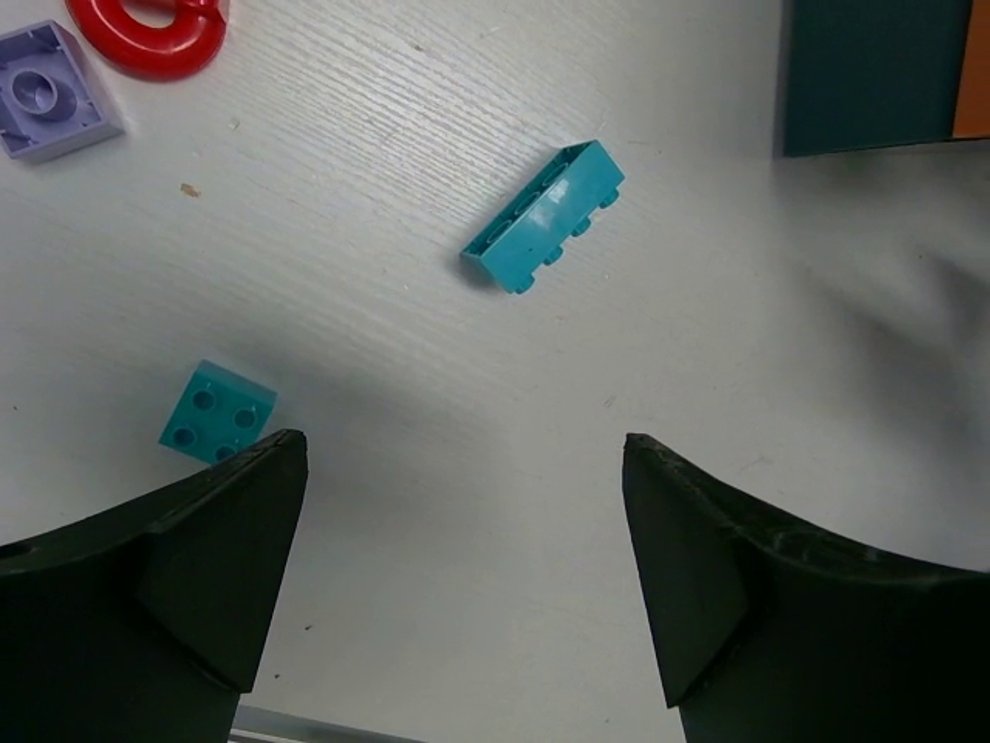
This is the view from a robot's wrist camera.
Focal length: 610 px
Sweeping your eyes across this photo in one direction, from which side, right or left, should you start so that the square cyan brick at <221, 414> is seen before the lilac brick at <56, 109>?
right
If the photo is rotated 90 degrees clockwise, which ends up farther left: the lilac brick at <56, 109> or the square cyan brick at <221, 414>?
the square cyan brick
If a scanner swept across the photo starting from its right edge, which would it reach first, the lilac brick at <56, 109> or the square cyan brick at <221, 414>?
the square cyan brick
